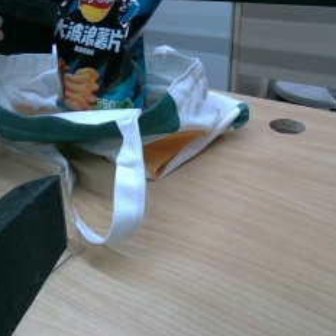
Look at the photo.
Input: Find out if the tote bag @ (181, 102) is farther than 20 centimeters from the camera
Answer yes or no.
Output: Yes
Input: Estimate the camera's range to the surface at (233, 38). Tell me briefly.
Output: 141.3 centimeters.
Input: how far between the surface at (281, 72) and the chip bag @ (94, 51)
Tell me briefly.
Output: Around 122.3 centimeters, point to point.
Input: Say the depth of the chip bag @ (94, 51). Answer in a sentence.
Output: That's 35.4 centimeters.
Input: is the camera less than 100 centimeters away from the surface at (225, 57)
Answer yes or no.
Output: No
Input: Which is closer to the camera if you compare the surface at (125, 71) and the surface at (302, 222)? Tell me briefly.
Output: The surface at (302, 222).
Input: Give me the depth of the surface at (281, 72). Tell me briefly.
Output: Close to 138.3 centimeters.
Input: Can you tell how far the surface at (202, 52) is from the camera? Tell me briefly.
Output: Depth: 151.3 centimeters.
